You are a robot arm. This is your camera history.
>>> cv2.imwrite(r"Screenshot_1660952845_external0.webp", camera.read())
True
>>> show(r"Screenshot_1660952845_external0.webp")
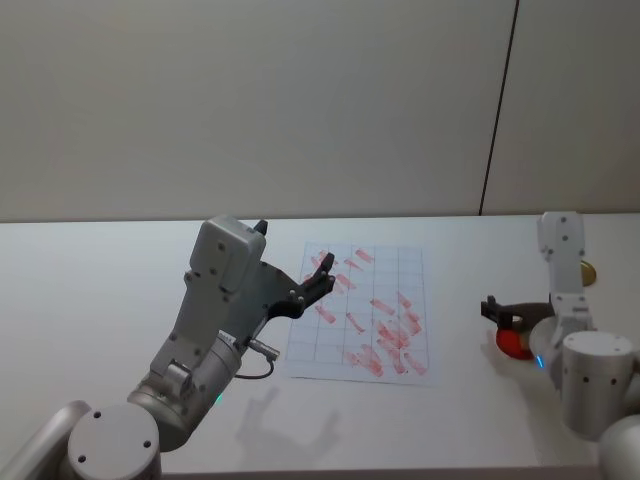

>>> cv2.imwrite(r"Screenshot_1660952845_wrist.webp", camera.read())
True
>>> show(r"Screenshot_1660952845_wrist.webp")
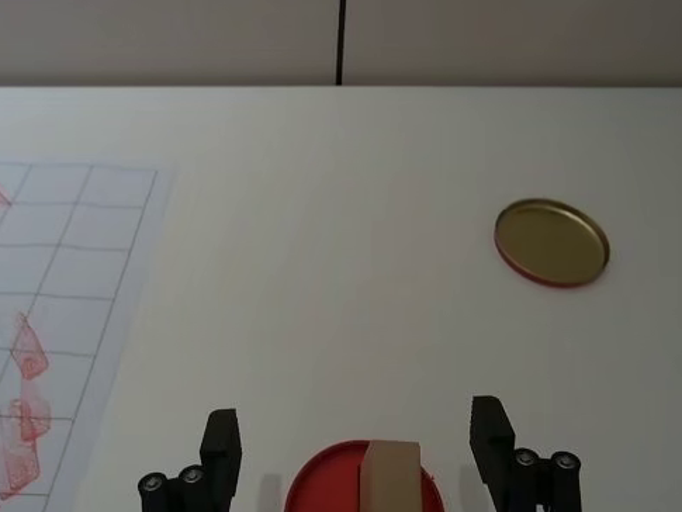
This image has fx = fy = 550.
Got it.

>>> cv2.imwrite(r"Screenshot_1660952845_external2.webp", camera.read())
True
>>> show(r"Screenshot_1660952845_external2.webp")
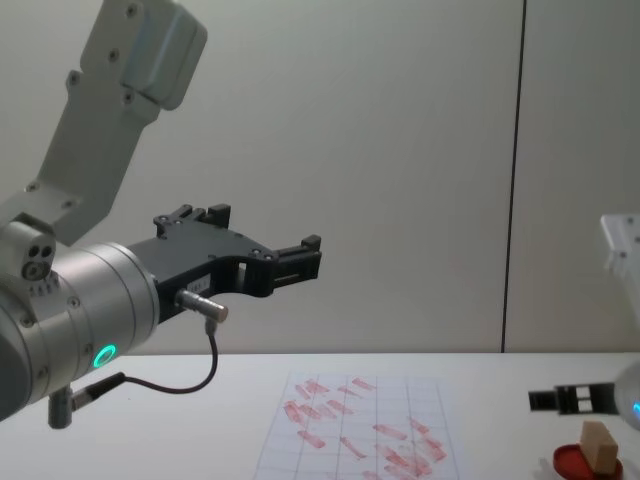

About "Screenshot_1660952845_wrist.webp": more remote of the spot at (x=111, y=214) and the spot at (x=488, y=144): spot at (x=488, y=144)
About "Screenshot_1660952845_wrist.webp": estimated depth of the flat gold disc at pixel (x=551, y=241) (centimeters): 33.1
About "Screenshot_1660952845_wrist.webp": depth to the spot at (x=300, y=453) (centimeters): 25.6
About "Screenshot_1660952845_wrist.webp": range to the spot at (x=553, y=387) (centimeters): 28.1
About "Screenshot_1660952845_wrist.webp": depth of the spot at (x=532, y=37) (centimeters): 42.1
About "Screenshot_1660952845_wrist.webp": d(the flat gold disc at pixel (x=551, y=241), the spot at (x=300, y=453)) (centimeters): 19.3
